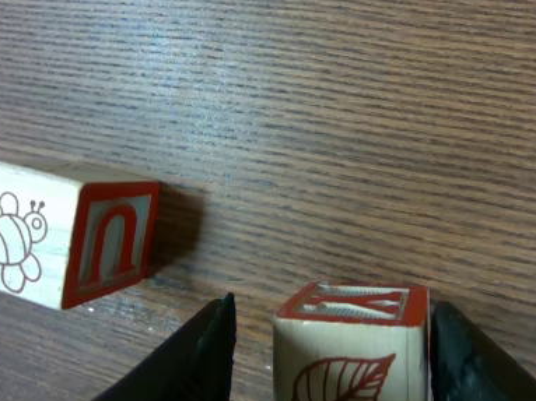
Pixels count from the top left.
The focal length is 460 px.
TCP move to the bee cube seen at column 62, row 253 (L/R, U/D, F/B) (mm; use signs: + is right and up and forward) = [-60, 10, 10]
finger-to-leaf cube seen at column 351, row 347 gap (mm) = 16
